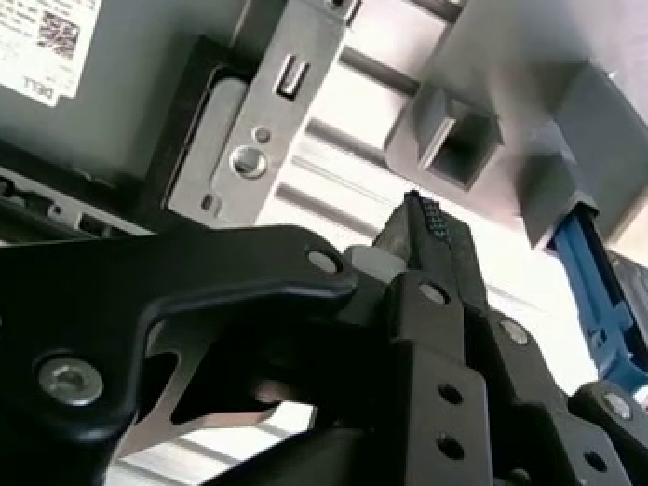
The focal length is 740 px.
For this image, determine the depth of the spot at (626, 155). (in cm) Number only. 25
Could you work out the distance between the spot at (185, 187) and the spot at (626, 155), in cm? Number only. 15
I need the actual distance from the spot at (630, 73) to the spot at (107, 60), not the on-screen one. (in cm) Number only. 24
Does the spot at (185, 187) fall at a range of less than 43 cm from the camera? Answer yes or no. yes
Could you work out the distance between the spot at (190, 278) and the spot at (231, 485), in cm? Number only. 3
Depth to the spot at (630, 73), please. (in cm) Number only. 34
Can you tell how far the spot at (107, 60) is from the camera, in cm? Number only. 21
